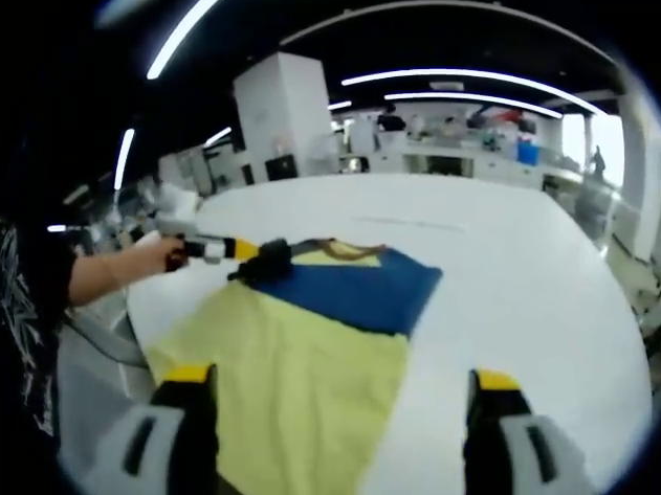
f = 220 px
Is pixel (x=251, y=124) less than 420 cm from the camera?
A: No B: Yes
B: Yes
Distance of pixel (x=366, y=240) from the lens?
A: 47 cm B: 24 cm
A: 47 cm
Depth-wise, pixel (x=520, y=333) or pixel (x=252, y=214): which comes first?
A: pixel (x=252, y=214) B: pixel (x=520, y=333)
B: pixel (x=520, y=333)
closer to camera: pixel (x=466, y=210) or pixel (x=394, y=264)?
A: pixel (x=394, y=264) B: pixel (x=466, y=210)
A: pixel (x=394, y=264)
Give an estimate of the distance between pixel (x=466, y=210) and pixel (x=366, y=240).
A: 63 cm B: 32 cm C: 89 cm D: 45 cm
B: 32 cm
I want to know how far pixel (x=251, y=124) is from pixel (x=520, y=333).
A: 358 cm B: 182 cm
A: 358 cm
